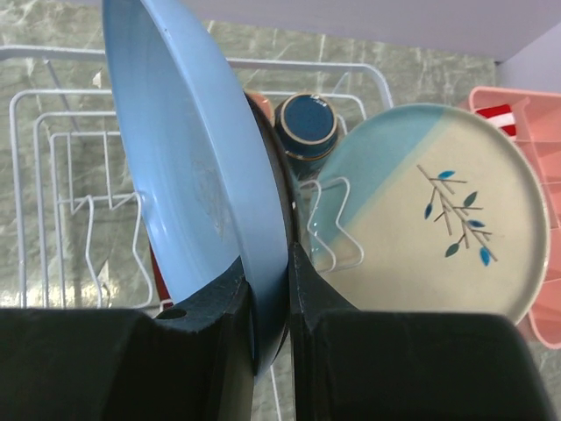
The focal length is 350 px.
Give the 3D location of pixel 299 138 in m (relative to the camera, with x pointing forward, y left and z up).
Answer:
(0.292, -0.010, 0.060)

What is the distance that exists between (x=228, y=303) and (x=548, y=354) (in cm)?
55.8

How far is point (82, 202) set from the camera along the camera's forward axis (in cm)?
31.2

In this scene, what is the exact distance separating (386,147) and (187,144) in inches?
6.75

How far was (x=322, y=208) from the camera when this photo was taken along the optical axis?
343 mm

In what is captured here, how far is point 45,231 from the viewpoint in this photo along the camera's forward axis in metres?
0.300

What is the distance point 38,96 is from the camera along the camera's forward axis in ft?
1.065

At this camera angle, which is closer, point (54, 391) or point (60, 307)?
point (54, 391)

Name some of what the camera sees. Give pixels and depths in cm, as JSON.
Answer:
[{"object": "leaf plate", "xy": [438, 211], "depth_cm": 26.5}, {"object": "mug", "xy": [307, 127], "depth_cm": 29.6}, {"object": "blue plate", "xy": [185, 175], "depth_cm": 22.6}]

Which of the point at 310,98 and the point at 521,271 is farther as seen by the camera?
the point at 310,98

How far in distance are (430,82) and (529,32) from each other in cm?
18.3

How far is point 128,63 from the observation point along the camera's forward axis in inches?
8.26

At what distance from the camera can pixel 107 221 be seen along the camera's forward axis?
319mm

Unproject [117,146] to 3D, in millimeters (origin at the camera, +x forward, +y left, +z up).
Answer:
(338, 168, 62)

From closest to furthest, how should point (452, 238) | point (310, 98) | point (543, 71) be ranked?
point (452, 238), point (310, 98), point (543, 71)

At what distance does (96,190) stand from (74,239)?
0.048m

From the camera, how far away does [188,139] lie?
0.212 m

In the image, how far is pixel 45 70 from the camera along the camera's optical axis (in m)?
0.333
